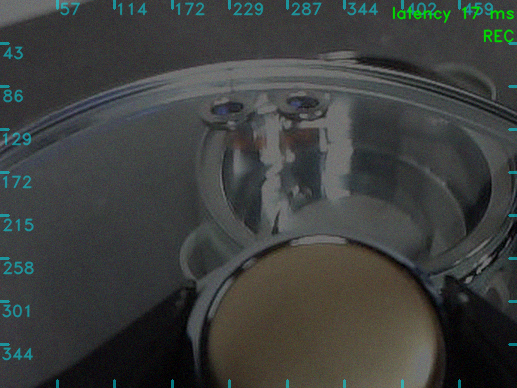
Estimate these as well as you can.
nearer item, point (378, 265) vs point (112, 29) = Point (378, 265).
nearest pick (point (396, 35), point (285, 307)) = Point (285, 307).
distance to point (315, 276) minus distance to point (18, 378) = -43 centimeters.
